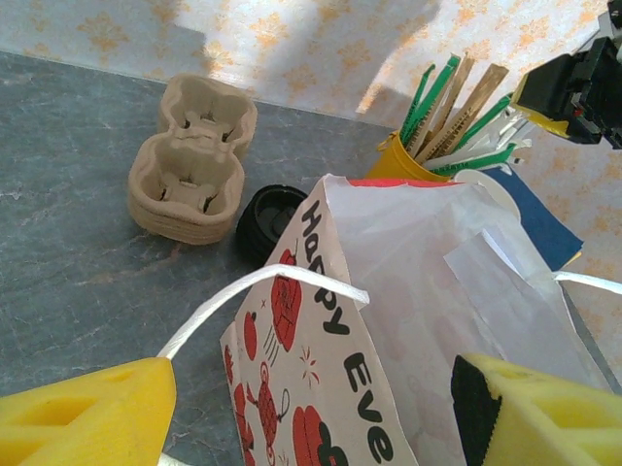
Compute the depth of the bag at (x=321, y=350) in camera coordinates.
~6.8 inches

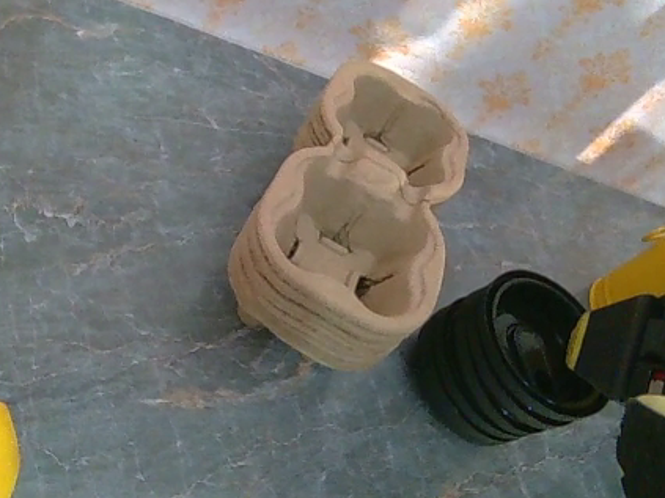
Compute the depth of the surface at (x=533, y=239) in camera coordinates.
~21.9 inches

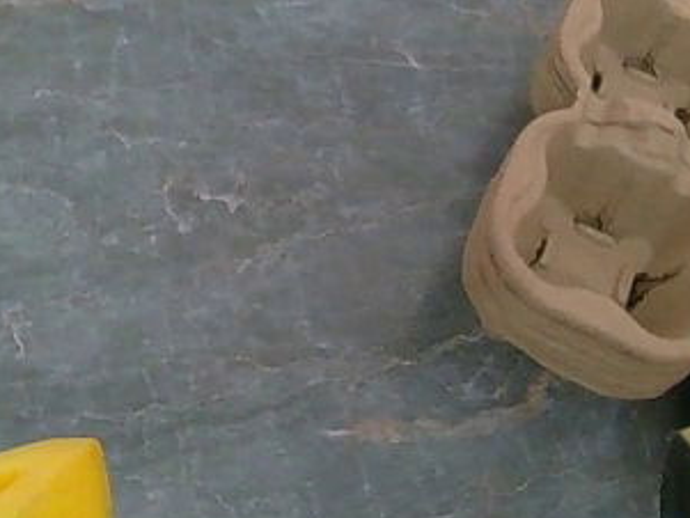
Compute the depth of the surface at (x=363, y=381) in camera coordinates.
~15.6 inches

